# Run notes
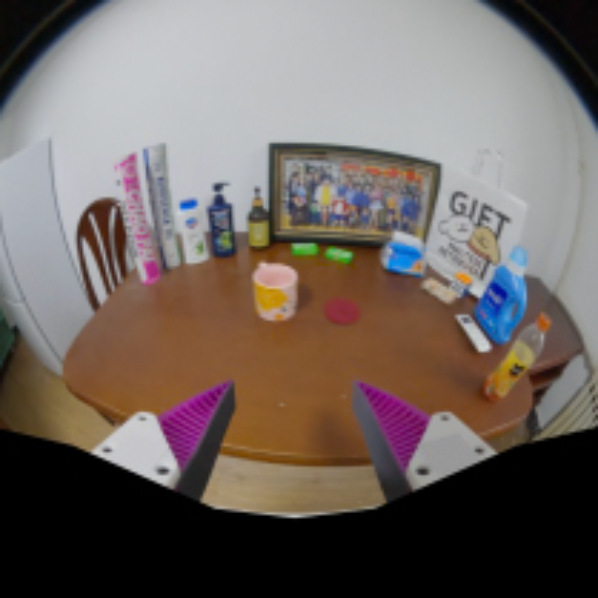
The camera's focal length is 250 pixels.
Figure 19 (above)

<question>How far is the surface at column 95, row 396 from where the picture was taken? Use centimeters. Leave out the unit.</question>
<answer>35.2</answer>
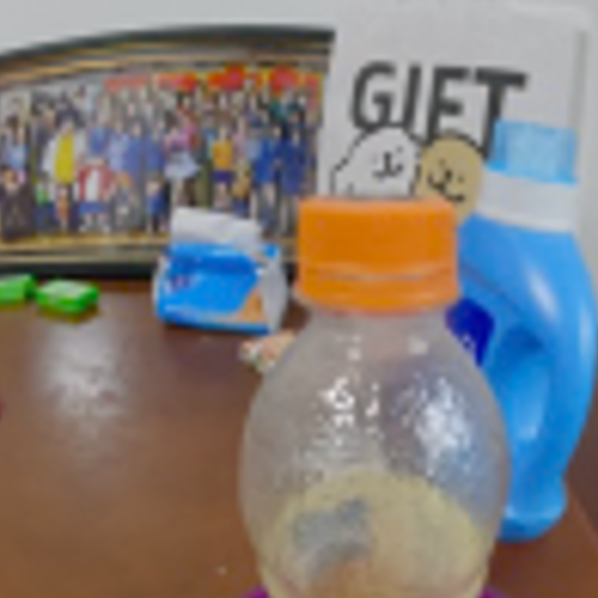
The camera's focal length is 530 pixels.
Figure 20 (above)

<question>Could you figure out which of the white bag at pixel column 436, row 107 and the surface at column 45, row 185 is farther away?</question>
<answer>surface at column 45, row 185</answer>
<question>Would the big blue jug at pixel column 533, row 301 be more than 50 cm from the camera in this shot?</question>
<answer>No</answer>
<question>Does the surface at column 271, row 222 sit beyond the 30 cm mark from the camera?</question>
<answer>Yes</answer>
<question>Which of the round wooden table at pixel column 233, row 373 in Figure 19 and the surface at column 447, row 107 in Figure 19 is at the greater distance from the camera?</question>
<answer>surface at column 447, row 107 in Figure 19</answer>
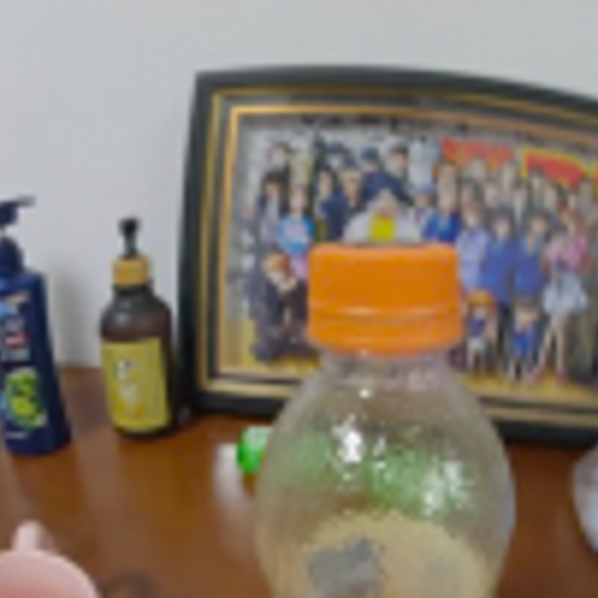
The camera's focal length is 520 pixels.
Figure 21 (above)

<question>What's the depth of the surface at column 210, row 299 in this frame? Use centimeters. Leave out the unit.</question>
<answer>52.1</answer>
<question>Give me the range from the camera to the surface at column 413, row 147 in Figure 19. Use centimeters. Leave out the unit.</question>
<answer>74.4</answer>
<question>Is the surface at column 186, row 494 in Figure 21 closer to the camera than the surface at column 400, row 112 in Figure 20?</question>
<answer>Yes</answer>
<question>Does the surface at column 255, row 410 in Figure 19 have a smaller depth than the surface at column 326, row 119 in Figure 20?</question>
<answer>Yes</answer>
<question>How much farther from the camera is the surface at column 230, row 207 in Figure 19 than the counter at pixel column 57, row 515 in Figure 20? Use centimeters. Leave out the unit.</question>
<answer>40.2</answer>
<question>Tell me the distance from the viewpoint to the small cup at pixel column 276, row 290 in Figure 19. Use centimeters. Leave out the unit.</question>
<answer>50.6</answer>
